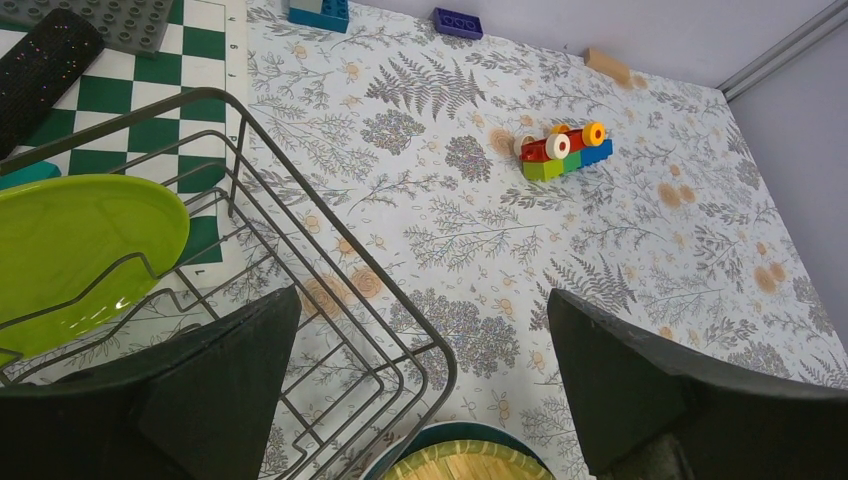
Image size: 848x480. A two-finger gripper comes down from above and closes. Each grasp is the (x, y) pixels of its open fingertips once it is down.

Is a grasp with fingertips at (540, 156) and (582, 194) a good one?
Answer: No

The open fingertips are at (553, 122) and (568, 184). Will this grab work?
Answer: Yes

